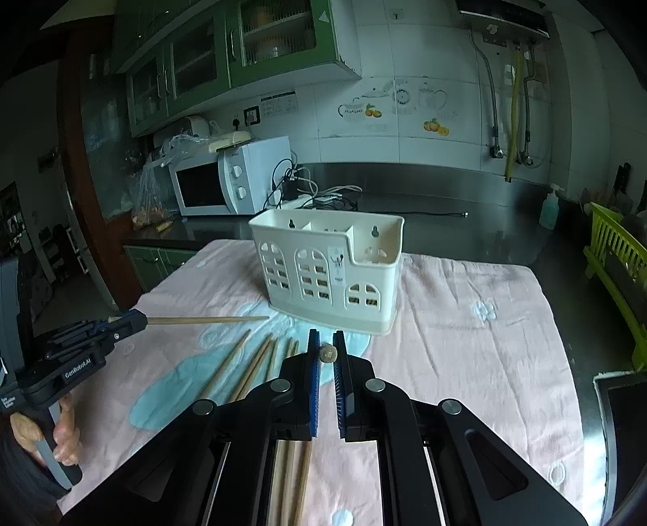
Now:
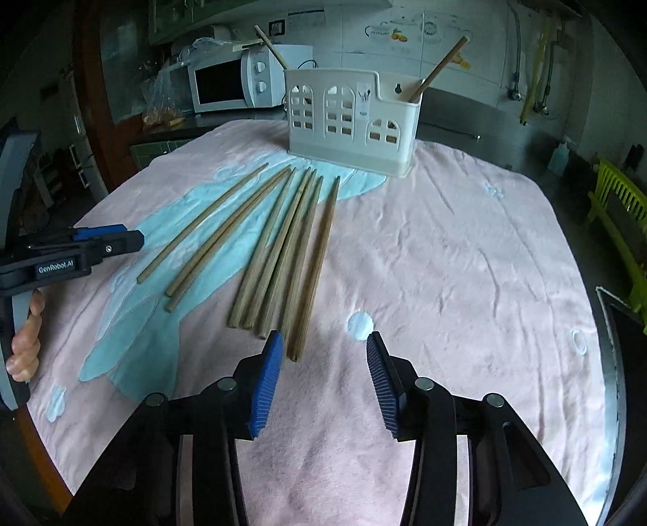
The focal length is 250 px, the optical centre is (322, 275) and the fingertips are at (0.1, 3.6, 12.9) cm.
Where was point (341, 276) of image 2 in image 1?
[325, 481]
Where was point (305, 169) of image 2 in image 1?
[287, 338]
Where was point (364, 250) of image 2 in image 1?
[345, 453]
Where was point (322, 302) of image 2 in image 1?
[310, 503]
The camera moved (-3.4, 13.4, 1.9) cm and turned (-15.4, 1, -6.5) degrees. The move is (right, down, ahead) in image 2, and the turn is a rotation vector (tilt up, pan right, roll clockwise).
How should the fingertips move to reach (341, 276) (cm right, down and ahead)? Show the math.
Match in image 1: (325, 481)
Lens distortion: too large to triangulate
Depth ≈ 19.4 cm
Right of the camera = (x - centre x) × depth / focal length = (341 - 322) × 19.4 / 250 = 1.5 cm
Down from the camera = (y - centre y) × depth / focal length = (276 - 275) × 19.4 / 250 = 0.1 cm
Offset = (right, down, depth) - fingertips = (1.5, 0.1, 19.4) - (0.1, 3.6, 12.9) = (1.4, -3.5, 6.5) cm
Would closing now pinch that exact spot? no
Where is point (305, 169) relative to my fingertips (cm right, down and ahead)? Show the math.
Match in image 1: (287, 338)
Lens distortion: too large to triangulate
Depth ≈ 32.0 cm
Right of the camera ≈ -2.4 cm
Down from the camera ≈ -14.5 cm
Offset = (right, down, depth) - fingertips = (-2.4, -14.5, 32.0) - (0.1, 3.6, 12.9) = (-2.5, -18.1, 19.1) cm
Would closing now pinch that exact spot? no
